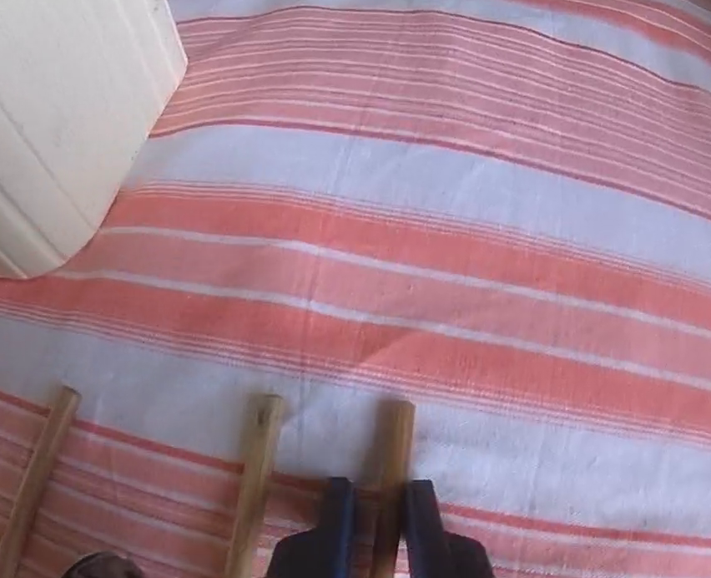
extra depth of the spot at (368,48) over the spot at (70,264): 3.5 cm
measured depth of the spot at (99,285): 15.1 cm
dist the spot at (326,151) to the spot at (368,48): 6.0 cm
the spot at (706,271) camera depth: 14.1 cm
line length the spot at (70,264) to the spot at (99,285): 1.8 cm
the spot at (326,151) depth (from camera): 16.5 cm
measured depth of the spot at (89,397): 13.4 cm
